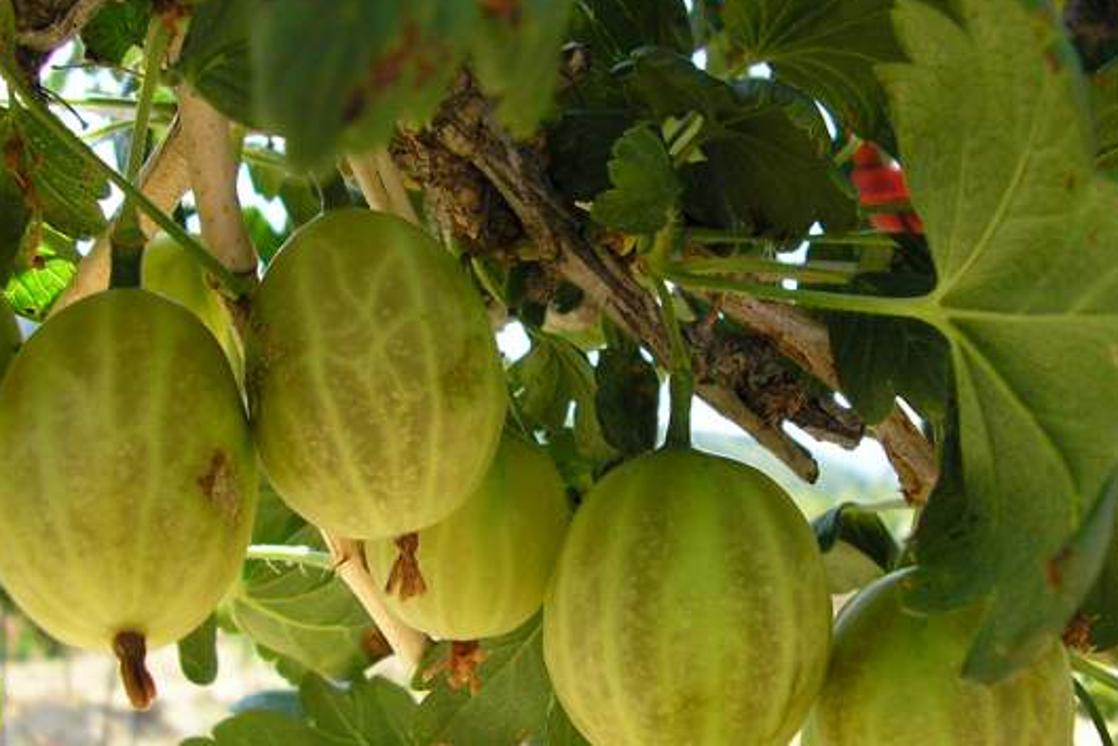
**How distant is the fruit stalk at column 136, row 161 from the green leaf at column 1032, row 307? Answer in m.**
approx. 0.071 m

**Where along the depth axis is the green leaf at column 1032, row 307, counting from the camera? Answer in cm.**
approx. 16.0 cm

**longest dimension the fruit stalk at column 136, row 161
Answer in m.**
approx. 0.020 m

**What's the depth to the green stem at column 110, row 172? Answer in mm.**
approx. 169 mm

